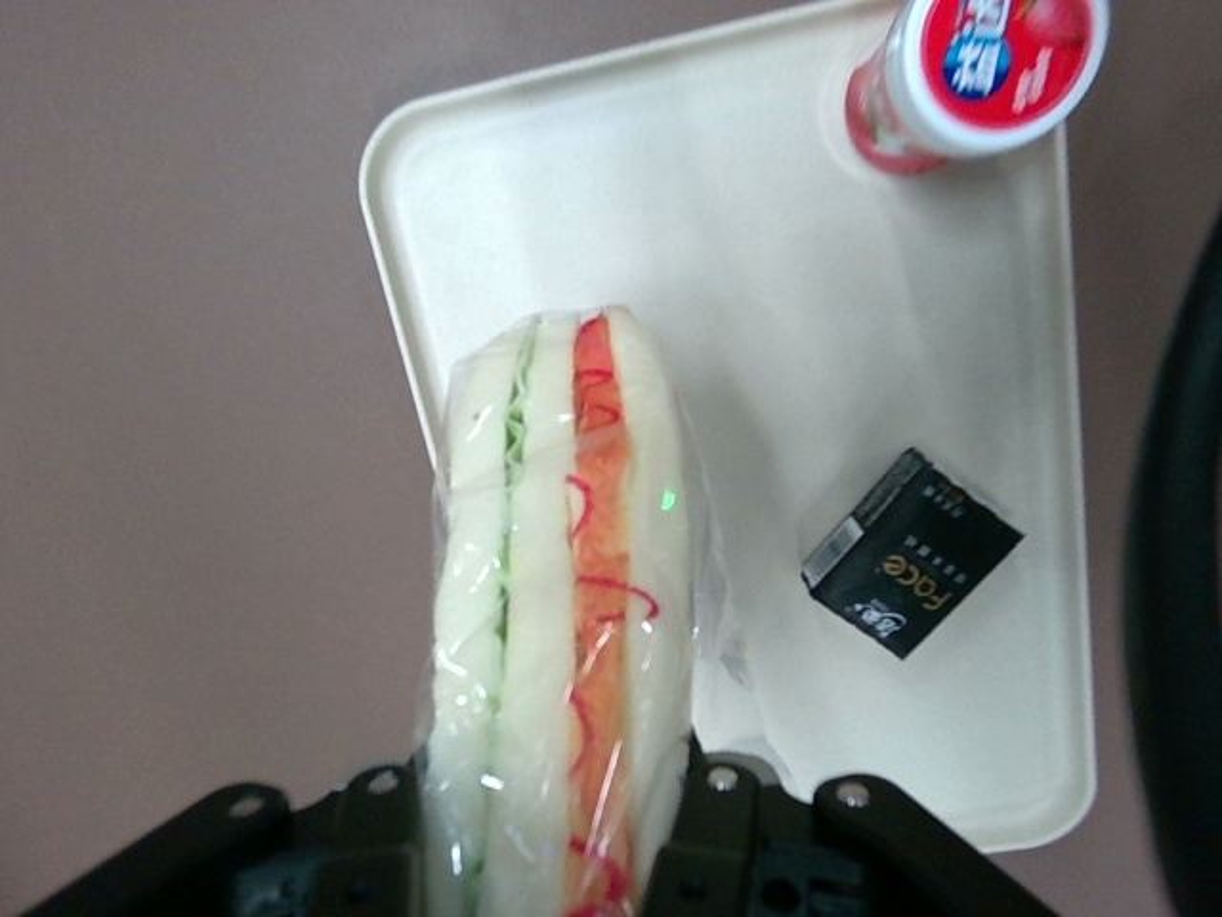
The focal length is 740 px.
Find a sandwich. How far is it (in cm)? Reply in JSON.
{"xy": [554, 612], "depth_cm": 13.2}
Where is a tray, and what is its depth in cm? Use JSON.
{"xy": [764, 287], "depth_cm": 30.0}
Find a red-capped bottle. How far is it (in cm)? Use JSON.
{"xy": [984, 67], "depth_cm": 19.9}
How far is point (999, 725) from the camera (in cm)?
34.4
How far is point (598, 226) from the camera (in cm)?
29.8
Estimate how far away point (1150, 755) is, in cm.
31.6
